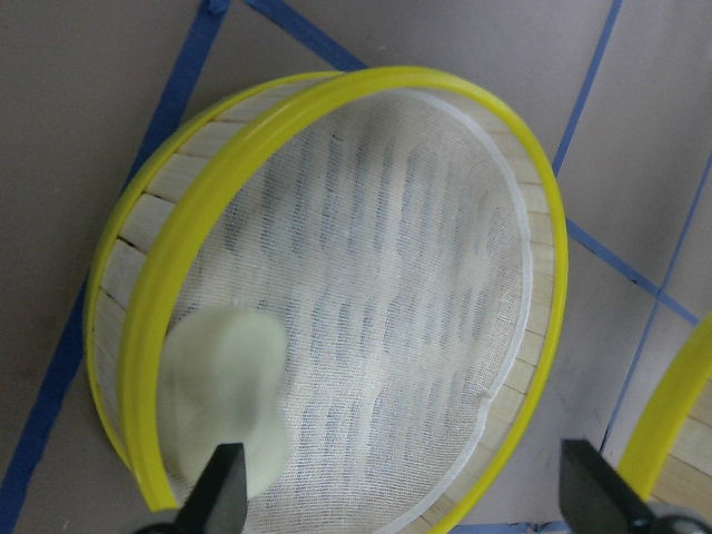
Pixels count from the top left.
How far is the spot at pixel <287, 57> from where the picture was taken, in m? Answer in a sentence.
Seen from the camera, the spot at pixel <287, 57> lies at a depth of 0.22 m.
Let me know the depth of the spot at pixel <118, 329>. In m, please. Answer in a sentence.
The distance from the camera to the spot at pixel <118, 329> is 0.16 m.
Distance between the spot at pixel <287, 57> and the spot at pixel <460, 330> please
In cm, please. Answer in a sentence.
A string stretched from the spot at pixel <287, 57> to the spot at pixel <460, 330> would measure 17 cm.
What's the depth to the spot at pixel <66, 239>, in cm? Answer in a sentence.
The camera is separated from the spot at pixel <66, 239> by 19 cm.
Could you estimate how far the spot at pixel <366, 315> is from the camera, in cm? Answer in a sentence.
The spot at pixel <366, 315> has a depth from the camera of 25 cm.
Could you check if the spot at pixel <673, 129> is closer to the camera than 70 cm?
Yes.
